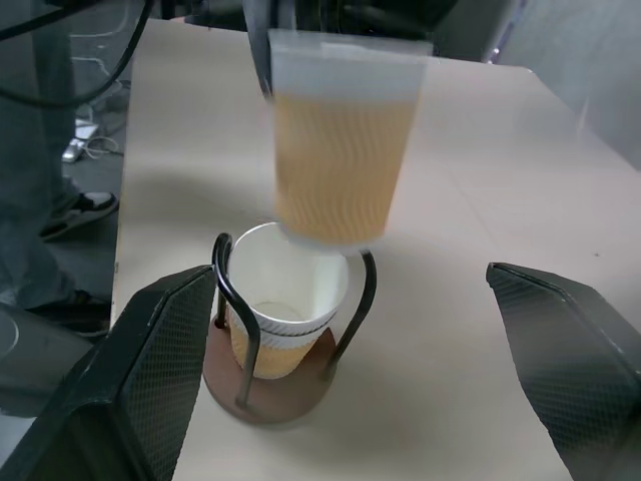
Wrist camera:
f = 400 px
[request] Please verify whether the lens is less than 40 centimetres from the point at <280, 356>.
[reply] yes
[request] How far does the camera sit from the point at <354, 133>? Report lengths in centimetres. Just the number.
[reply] 15.3
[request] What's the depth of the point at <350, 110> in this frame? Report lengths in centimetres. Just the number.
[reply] 14.8
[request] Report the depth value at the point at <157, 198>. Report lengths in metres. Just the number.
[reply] 0.382
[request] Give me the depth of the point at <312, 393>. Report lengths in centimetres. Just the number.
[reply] 29.1
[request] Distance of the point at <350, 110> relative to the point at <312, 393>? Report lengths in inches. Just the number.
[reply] 8.5
